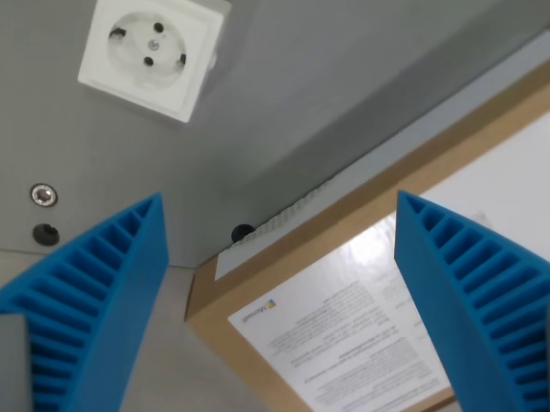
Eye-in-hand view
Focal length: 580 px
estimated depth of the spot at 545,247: 0.337 m
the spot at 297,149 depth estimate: 0.375 m
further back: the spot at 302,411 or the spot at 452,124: the spot at 302,411
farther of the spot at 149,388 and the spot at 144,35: the spot at 149,388
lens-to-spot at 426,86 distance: 0.357 m
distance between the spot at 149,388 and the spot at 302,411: 0.138 m
